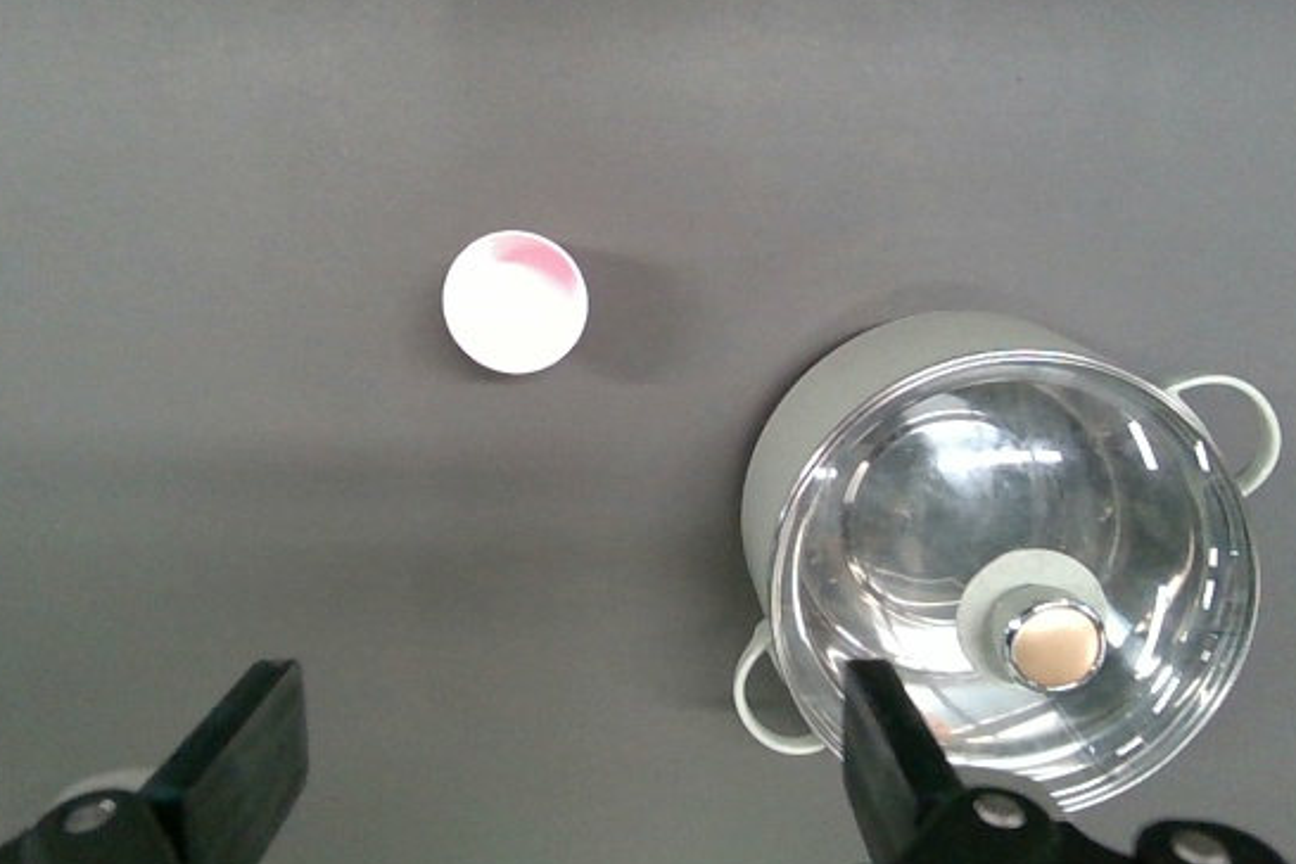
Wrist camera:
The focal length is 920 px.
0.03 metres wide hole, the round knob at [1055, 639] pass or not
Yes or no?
No
